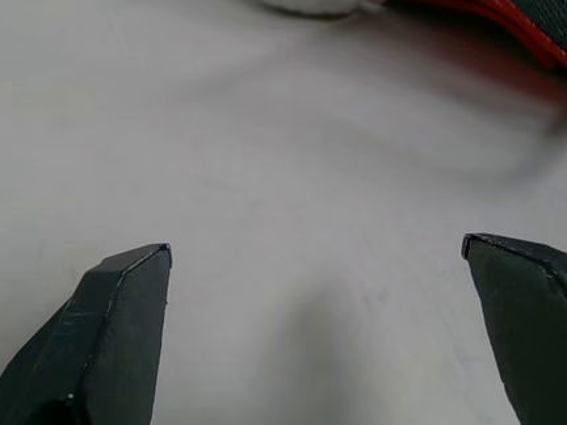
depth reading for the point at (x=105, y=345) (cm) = 6.7
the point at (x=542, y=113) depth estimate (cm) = 24.0
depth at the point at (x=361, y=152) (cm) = 19.6
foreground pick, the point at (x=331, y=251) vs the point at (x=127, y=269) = point at (x=127, y=269)
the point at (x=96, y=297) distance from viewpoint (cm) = 7.3
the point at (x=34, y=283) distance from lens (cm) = 12.8
